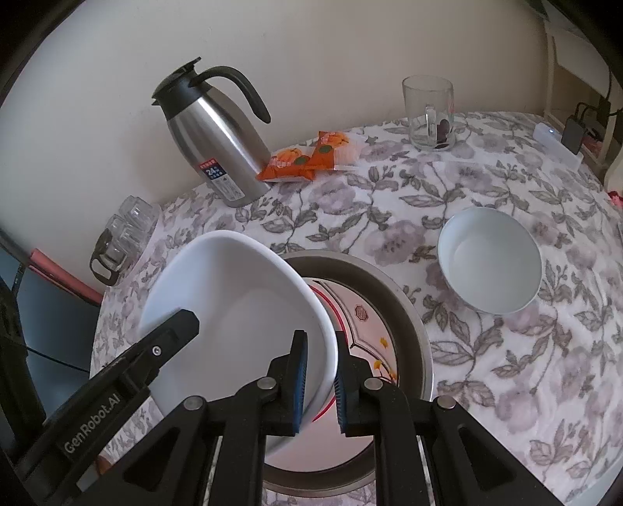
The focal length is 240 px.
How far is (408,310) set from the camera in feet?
0.580

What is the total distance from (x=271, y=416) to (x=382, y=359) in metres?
0.136

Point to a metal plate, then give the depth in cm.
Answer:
(412,331), 17.0 cm

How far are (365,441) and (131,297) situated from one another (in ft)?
1.828

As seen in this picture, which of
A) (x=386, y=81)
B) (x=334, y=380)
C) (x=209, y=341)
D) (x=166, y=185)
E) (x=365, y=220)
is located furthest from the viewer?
(x=166, y=185)

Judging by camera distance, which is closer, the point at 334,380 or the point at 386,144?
the point at 334,380

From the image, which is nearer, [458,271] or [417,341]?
[417,341]

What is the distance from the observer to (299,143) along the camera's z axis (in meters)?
0.469

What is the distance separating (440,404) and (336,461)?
134 millimetres

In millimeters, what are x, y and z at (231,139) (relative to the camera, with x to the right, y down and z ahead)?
(-130, -207, 307)

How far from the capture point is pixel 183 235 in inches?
17.66

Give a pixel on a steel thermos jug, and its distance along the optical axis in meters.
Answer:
(218,144), 0.303 meters

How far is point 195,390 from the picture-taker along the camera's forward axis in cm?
12.8

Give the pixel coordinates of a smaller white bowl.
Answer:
(491, 261)

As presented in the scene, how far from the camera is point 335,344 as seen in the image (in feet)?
0.287

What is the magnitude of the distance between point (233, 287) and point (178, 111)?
1.000ft

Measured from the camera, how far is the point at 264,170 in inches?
14.62

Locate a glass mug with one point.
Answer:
[428, 113]

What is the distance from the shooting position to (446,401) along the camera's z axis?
0.206 ft

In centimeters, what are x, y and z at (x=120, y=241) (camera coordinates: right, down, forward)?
(-46.8, -7.8, 42.7)

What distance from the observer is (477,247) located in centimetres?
21.1
